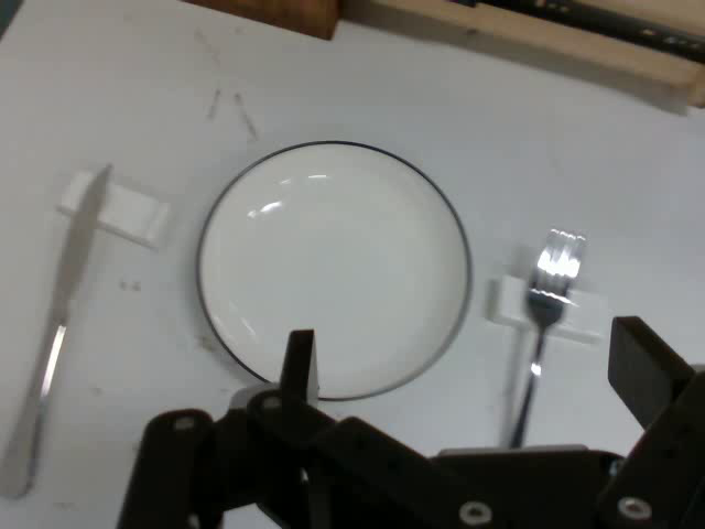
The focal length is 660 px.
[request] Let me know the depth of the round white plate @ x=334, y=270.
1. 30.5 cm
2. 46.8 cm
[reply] 2.
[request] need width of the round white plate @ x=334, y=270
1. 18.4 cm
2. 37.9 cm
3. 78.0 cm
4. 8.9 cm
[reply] 1.
